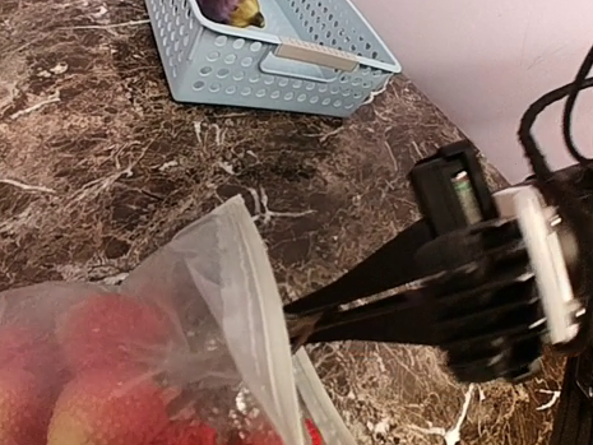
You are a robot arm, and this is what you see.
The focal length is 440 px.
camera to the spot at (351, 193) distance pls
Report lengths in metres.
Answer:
0.384 m
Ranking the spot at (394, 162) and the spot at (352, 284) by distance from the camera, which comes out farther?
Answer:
the spot at (394, 162)
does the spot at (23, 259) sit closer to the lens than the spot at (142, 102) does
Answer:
yes
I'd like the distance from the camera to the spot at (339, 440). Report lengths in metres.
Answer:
0.241 m
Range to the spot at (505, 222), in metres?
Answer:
0.138 m
